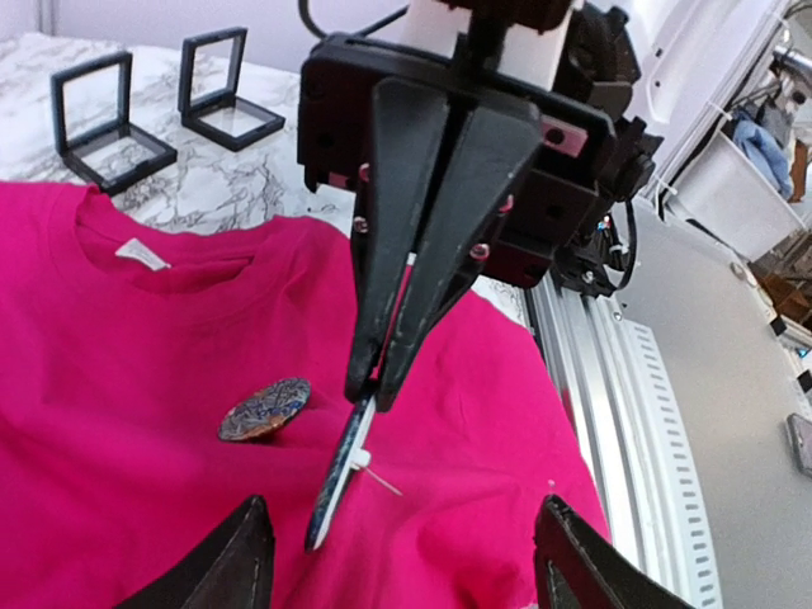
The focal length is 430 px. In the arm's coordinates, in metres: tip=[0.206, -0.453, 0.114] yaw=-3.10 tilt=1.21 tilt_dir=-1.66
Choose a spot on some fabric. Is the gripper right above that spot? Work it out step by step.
Fabric: at (128, 358)
Spot straight below the gripper: (347, 559)
Gap right in the picture ~ -0.113 m
Gap up in the picture ~ 0.078 m
Picture right, in the arm's axes = (cos(yaw), sin(yaw)) = (cos(-3.10), sin(-3.10)) = (-0.999, -0.042)
Picture up, in the arm's axes = (-sin(yaw), cos(yaw)) = (0.042, -0.999)
Move = gap right * picture right + gap up * picture up = -0.113 * (-0.999, -0.042) + 0.078 * (0.042, -0.999) = (0.116, -0.073) m
Target = tip + move = (0.206, -0.453) + (0.116, -0.073) = (0.322, -0.526) m
Length of the move = sqrt(0.116**2 + (-0.073)**2) = 0.137 m
Lined up (within 0.02 m)? 0.137 >= 0.02, so no
